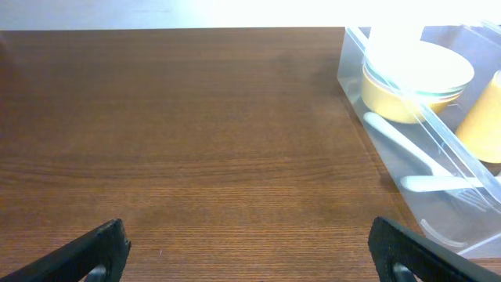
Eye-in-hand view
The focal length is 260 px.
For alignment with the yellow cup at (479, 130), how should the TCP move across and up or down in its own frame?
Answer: right by 0.252 meters / down by 0.039 meters
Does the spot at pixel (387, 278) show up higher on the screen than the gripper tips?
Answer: nope
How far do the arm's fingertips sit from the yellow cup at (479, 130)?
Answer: about 0.314 meters
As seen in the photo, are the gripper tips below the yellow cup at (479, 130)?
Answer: yep
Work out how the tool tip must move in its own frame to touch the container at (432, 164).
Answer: right by 0.152 meters / down by 0.038 meters / forward by 0.110 meters
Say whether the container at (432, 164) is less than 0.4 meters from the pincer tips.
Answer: yep
